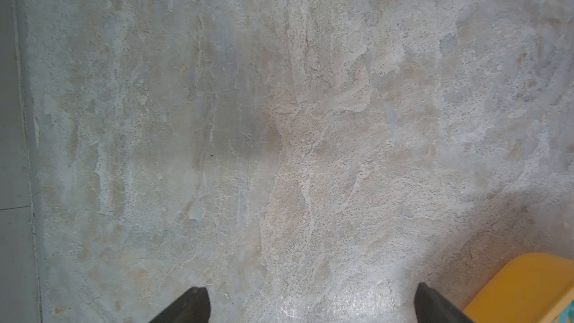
At what distance from the camera does the shallow yellow plastic storage box @ (535, 286) appear? A rough figure will do.
It's roughly 166 millimetres from the lens.
What's the lateral misalignment of the shallow yellow plastic storage box @ (535, 286) relative to the jaws? A rough figure will do.
About 163 millimetres right.
